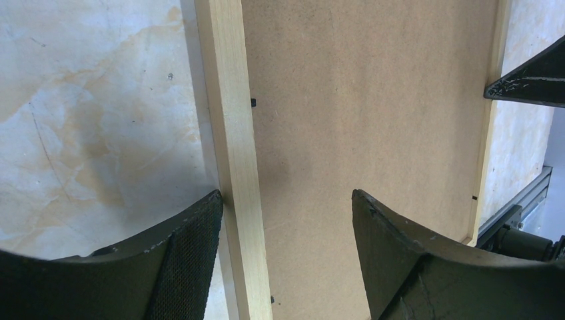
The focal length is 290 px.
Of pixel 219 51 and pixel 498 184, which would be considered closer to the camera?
pixel 219 51

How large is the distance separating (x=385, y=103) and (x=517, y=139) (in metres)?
0.374

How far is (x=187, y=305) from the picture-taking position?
96mm

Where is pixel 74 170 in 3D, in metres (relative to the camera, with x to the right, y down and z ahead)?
(-0.083, 0.004, 0.112)

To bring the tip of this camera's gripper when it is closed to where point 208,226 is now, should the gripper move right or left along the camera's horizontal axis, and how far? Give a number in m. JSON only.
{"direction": "left", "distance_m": 0.033}

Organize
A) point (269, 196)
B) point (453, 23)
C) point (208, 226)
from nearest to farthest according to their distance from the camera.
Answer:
point (208, 226) → point (269, 196) → point (453, 23)

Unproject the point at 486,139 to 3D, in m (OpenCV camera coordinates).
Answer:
(0.239, -0.024, 0.342)

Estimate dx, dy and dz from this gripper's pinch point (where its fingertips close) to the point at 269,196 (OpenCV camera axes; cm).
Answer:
(-1.0, 0.2, 1.6)

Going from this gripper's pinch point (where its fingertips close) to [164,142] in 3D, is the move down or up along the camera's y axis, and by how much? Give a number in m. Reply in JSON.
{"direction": "up", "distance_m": 0.027}

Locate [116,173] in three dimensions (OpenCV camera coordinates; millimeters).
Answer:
(-72, 5, 121)

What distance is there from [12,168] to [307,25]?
14.4 centimetres

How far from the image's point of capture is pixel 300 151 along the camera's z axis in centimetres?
17.3

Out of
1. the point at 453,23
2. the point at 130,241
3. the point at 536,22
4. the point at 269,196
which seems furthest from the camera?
the point at 536,22

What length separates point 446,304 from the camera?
6.2 centimetres

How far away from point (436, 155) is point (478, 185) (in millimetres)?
128

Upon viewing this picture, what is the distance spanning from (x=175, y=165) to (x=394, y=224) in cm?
9.8

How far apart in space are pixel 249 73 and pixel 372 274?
107 mm

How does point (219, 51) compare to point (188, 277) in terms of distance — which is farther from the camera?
point (219, 51)

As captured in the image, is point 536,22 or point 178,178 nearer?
point 178,178

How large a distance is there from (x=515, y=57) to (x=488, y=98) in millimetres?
118

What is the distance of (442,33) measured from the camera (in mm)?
242

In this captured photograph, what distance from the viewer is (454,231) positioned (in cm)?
35.0

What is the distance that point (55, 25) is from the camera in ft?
0.328

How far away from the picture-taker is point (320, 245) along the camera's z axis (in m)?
0.201

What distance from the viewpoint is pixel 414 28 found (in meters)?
0.216

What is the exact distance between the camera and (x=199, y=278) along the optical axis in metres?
0.109

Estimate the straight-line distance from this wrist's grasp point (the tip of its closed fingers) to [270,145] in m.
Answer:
0.030
